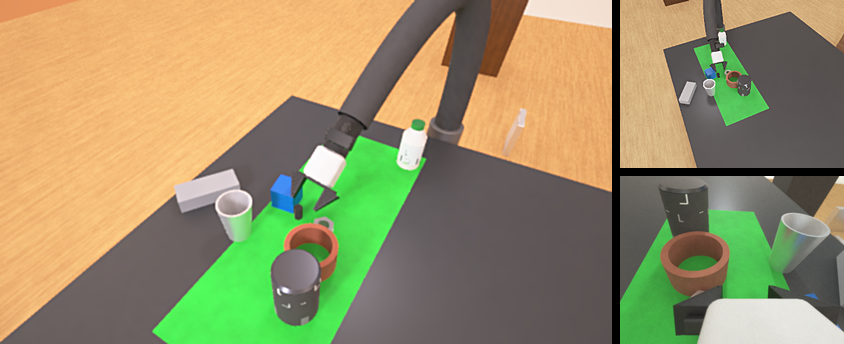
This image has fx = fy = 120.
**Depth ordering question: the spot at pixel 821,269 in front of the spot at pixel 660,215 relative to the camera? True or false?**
True

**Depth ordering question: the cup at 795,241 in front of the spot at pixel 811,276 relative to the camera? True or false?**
True

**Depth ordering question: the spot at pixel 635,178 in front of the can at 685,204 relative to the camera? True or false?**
False

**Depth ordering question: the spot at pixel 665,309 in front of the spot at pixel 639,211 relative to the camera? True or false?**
True

